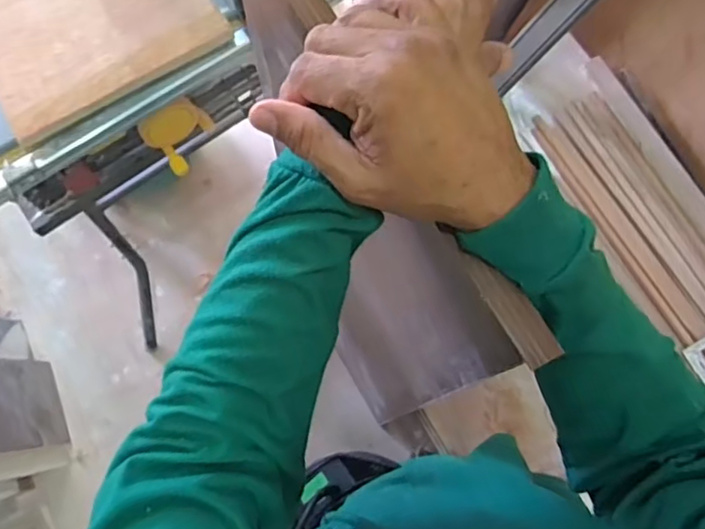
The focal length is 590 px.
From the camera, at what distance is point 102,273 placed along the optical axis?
1.60 meters

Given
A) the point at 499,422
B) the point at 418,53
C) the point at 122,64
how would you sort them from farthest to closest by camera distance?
1. the point at 499,422
2. the point at 122,64
3. the point at 418,53

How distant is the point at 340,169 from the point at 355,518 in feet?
0.92

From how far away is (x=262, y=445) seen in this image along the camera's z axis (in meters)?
0.37

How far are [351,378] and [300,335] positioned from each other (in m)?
1.11

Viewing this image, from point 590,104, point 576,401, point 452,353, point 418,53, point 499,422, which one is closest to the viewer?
point 418,53

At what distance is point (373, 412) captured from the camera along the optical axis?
56.50 inches

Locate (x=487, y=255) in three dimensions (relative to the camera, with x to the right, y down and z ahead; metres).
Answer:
(0.077, -0.005, 0.342)

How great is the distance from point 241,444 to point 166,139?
739mm

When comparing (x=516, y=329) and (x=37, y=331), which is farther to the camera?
(x=37, y=331)

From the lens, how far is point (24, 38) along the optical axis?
0.77 m

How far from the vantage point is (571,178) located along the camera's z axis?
100.5cm

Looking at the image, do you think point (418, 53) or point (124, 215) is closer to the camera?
point (418, 53)

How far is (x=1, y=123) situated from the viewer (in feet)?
2.56

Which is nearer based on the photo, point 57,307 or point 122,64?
point 122,64

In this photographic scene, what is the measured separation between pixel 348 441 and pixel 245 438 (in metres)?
1.09

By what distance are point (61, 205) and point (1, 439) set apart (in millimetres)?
587

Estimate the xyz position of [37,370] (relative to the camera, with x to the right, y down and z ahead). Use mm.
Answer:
(-782, 262, 1469)

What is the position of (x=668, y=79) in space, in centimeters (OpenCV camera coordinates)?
(52.6, -30.8, 99.2)

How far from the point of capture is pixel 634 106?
3.320ft

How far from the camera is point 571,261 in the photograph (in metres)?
0.33

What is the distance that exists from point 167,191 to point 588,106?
1.08m

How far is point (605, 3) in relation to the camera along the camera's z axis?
3.469 feet
